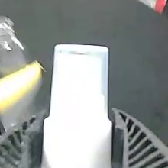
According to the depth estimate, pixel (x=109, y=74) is 55.2 cm from the camera.
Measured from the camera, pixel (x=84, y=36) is 61.1 cm away.
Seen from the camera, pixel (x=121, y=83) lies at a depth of 53.8 cm.
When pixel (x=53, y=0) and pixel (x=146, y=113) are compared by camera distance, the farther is pixel (x=53, y=0).
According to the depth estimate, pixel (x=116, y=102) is 51.7 cm from the camera.
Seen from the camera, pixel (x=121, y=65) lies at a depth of 56.2 cm.
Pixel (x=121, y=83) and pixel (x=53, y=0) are 24.9 cm apart.
